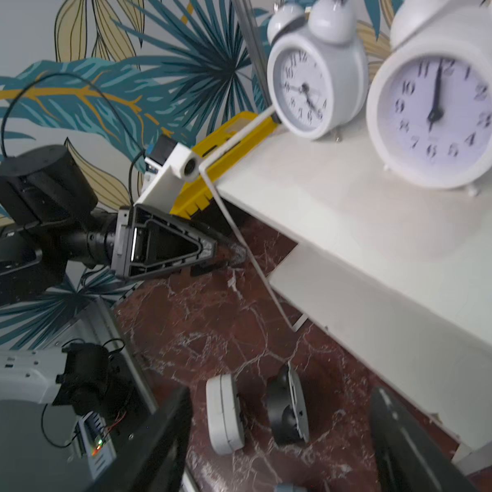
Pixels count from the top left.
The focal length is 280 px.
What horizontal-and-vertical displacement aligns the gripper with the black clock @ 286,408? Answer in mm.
10 millimeters right, 259 millimeters down
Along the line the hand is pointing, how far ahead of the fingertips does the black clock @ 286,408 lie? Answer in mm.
approximately 173 millimeters
